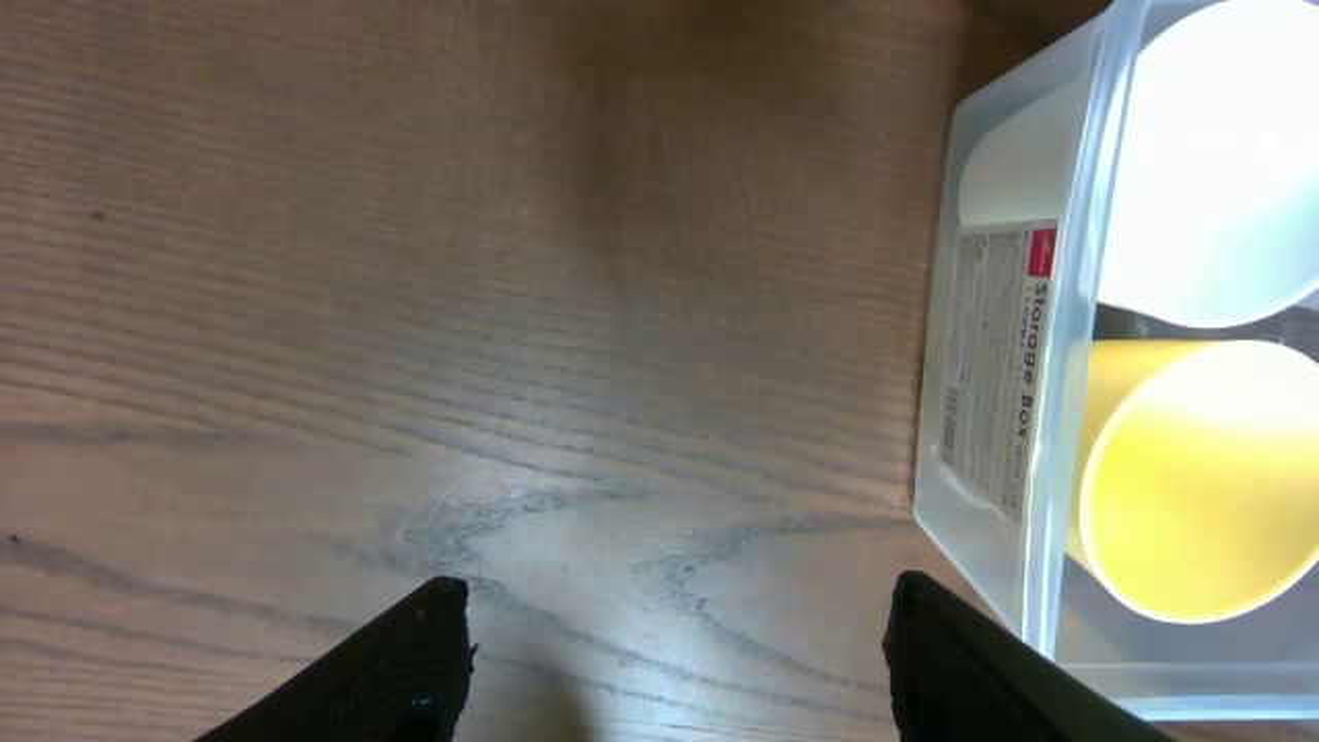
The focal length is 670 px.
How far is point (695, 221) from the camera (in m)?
0.24
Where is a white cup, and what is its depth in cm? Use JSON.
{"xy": [1210, 250], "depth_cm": 17.3}
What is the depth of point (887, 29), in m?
0.23
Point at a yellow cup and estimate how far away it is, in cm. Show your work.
Location: (1192, 534)
Opposite edges: (1193, 343), (1193, 623)
Size in pixels = 623 - 343 = 280 px
Physical size ≈ 7.8 cm
Depth = focal length * physical size / size in pixels = 670 * 7.8 / 280 = 18.7 cm
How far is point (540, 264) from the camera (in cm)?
23.8
